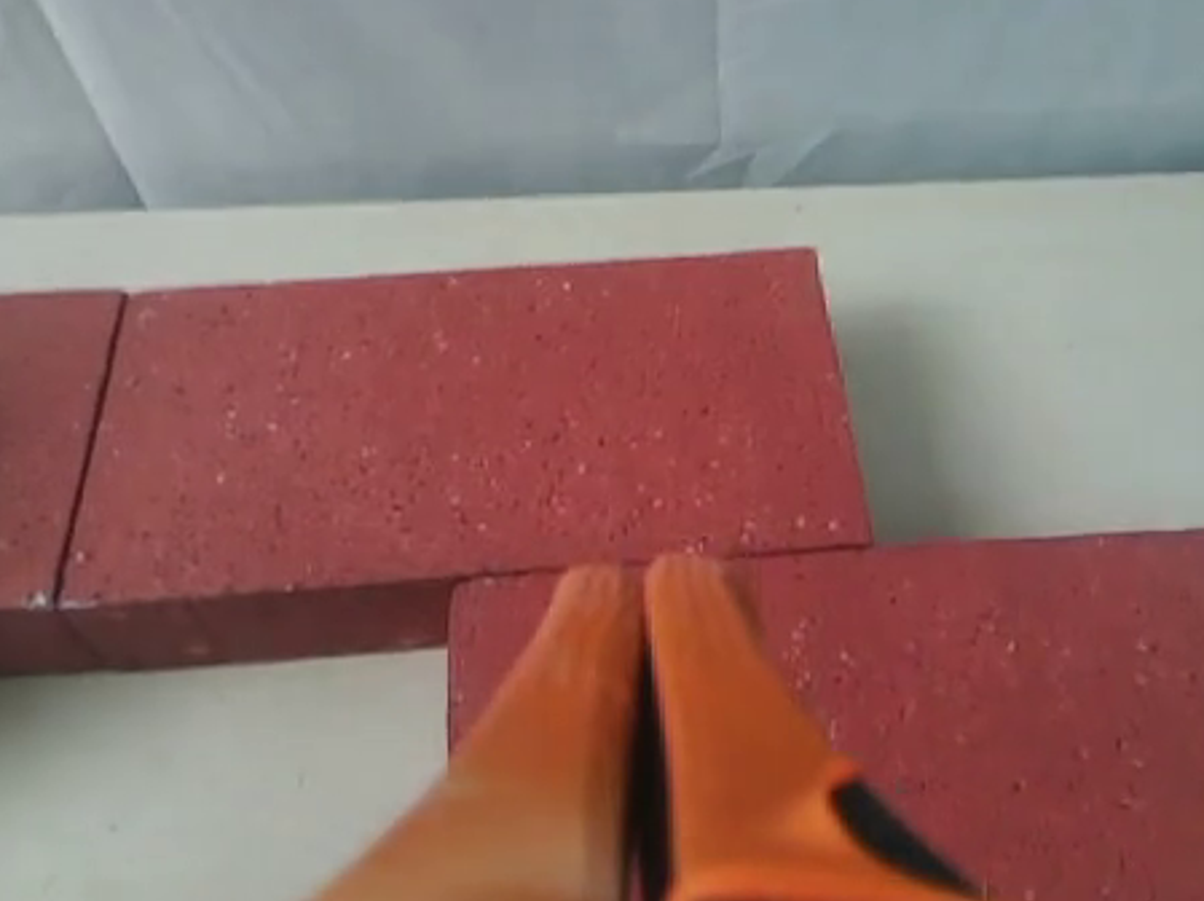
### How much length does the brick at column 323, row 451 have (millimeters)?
232 millimeters

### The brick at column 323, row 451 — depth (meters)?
0.409 meters

